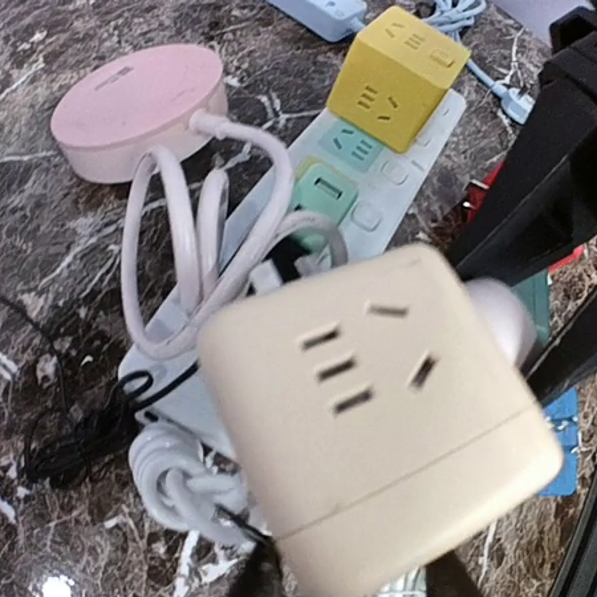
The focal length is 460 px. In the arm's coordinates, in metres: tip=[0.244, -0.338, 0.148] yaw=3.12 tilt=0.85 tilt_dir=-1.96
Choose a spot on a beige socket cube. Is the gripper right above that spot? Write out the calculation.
Beige socket cube: at (389, 434)
Going straight down, the gripper lands at: (263, 517)
Gap right in the picture ~ -0.010 m (measured parallel to the ground, though from here the point appears right of the landing spot)
Gap up in the picture ~ 0.026 m
Picture right, in the arm's axes = (cos(yaw), sin(yaw)) = (cos(3.12), sin(3.12)) = (-1.000, 0.022)
Picture up, in the arm's axes = (-sin(yaw), cos(yaw)) = (-0.022, -1.000)
Move = gap right * picture right + gap up * picture up = -0.010 * (-1.000, 0.022) + 0.026 * (-0.022, -1.000) = (0.009, -0.026) m
Target = tip + move = (0.244, -0.338) + (0.009, -0.026) = (0.253, -0.364) m
Distance to move = sqrt(0.009**2 + (-0.026)**2) = 0.028 m
Lined up (within 0.02 m)? 0.028 >= 0.02, so no
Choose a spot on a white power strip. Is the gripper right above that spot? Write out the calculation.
White power strip: at (377, 212)
Going straight down, the gripper lands at: (263, 517)
Gap right in the picture ~ 0.048 m
Gap up in the picture ~ 0.158 m
Picture right, in the arm's axes = (cos(yaw), sin(yaw)) = (cos(3.12), sin(3.12)) = (-1.000, 0.022)
Picture up, in the arm's axes = (-sin(yaw), cos(yaw)) = (-0.022, -1.000)
Move = gap right * picture right + gap up * picture up = 0.048 * (-1.000, 0.022) + 0.158 * (-0.022, -1.000) = (-0.051, -0.157) m
Target = tip + move = (0.244, -0.338) + (-0.051, -0.157) = (0.193, -0.495) m
Distance to move = sqrt((-0.051)**2 + (-0.157)**2) = 0.165 m
Lined up (within 0.02 m)? 0.165 >= 0.02, so no
